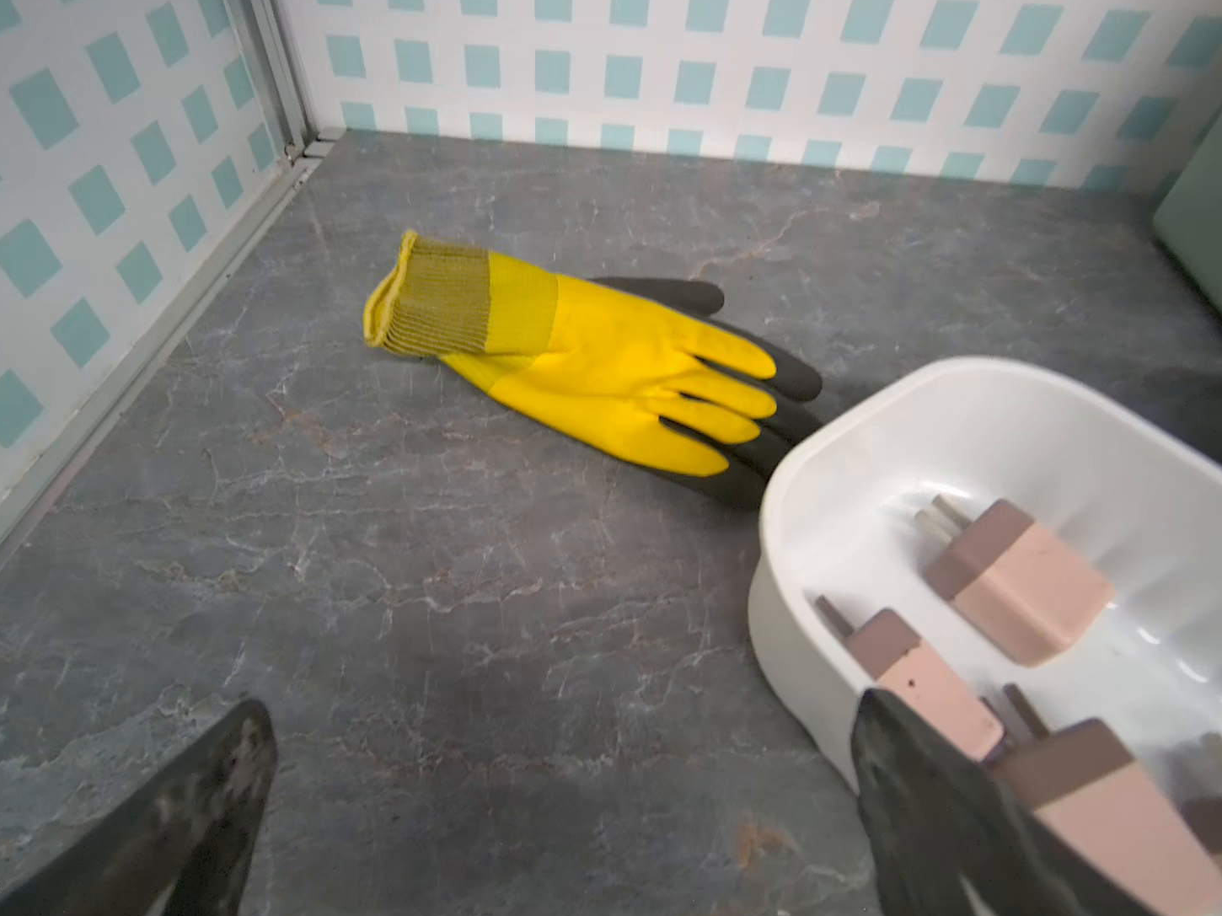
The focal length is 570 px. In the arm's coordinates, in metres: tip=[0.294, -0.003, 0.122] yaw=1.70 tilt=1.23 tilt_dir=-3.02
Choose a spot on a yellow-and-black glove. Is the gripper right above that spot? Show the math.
Yellow-and-black glove: pixel (608, 359)
Spot straight below the gripper: (549, 866)
Error right in the image ≈ 0.029 m
Error up in the image ≈ 0.192 m
Image right, in the arm's axes = (cos(yaw), sin(yaw)) = (cos(1.70), sin(1.70)) = (-0.129, 0.992)
Image up, in the arm's axes = (-sin(yaw), cos(yaw)) = (-0.992, -0.129)
Move = error right * image right + error up * image up = 0.029 * (-0.129, 0.992) + 0.192 * (-0.992, -0.129) = (-0.194, 0.004) m
Goal = tip + move = (0.294, -0.003) + (-0.194, 0.004) = (0.100, 0.001) m
Distance to move = sqrt((-0.194)^2 + 0.004^2) = 0.194 m
Lined up (within 0.02 m)? 0.194 >= 0.02, so no
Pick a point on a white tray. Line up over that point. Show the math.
White tray: pixel (1219, 646)
Spot straight below the gripper: (549, 866)
Error right in the image ≈ 0.246 m
Error up in the image ≈ 0.059 m
Image right, in the arm's axes = (cos(yaw), sin(yaw)) = (cos(1.70), sin(1.70)) = (-0.129, 0.992)
Image up, in the arm's axes = (-sin(yaw), cos(yaw)) = (-0.992, -0.129)
Move = error right * image right + error up * image up = 0.246 * (-0.129, 0.992) + 0.059 * (-0.992, -0.129) = (-0.090, 0.236) m
Goal = tip + move = (0.294, -0.003) + (-0.090, 0.236) = (0.204, 0.233) m
Distance to move = sqrt((-0.090)^2 + 0.236^2) = 0.253 m
Lined up before moving (within 0.02 m)? 0.253 >= 0.02, so no
